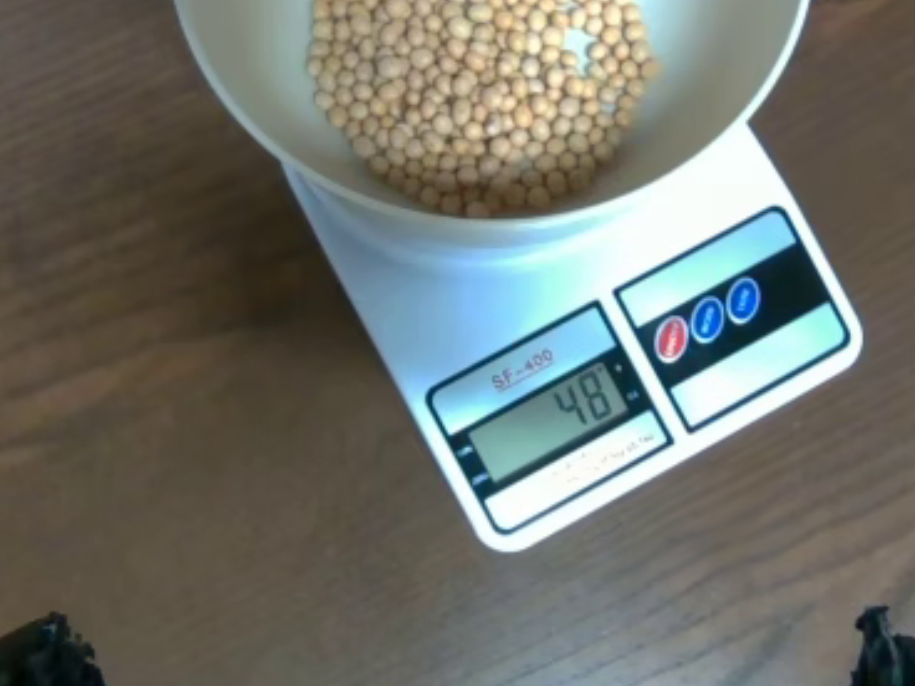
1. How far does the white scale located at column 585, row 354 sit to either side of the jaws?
36 millimetres right
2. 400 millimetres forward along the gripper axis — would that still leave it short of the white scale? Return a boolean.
false
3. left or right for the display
right
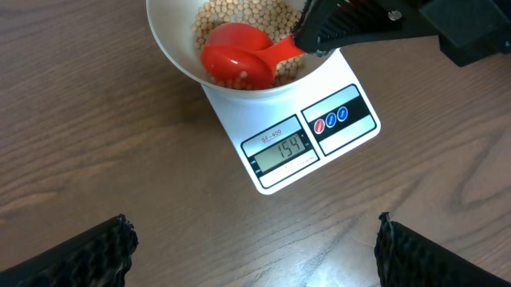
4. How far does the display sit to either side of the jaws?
34 millimetres right
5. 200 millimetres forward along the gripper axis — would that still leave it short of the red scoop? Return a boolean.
false
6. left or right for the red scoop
left
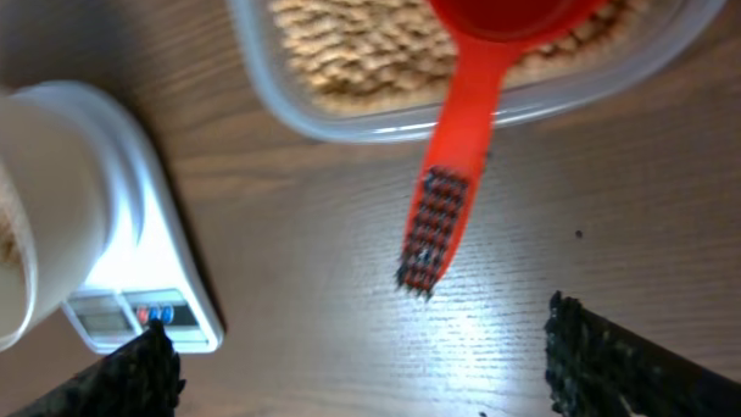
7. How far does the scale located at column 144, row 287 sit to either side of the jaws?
158 millimetres left
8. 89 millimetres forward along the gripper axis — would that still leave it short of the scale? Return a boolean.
true
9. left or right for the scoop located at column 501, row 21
right
